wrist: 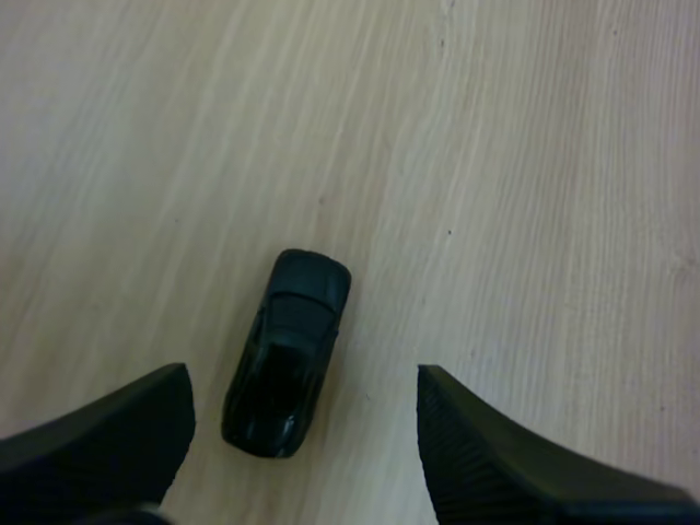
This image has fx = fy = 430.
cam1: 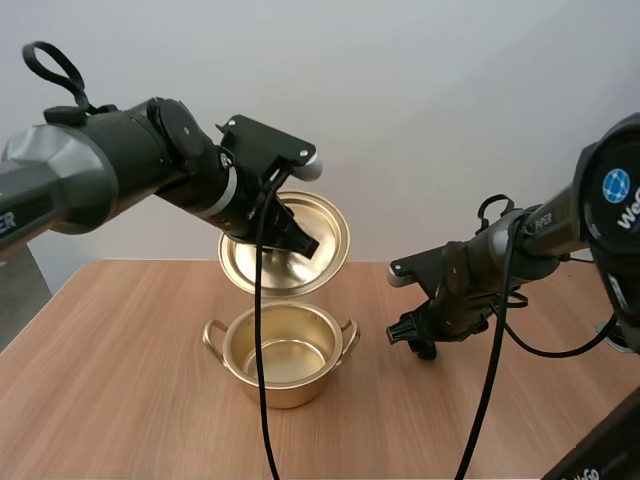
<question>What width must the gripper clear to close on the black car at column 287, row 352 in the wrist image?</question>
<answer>Side to side, the width of the black car at column 287, row 352 in the wrist image is about 2.7 cm.</answer>
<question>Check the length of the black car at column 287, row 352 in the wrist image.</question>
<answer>In the real world, the longest dimension of the black car at column 287, row 352 in the wrist image is about 6.6 cm.</answer>
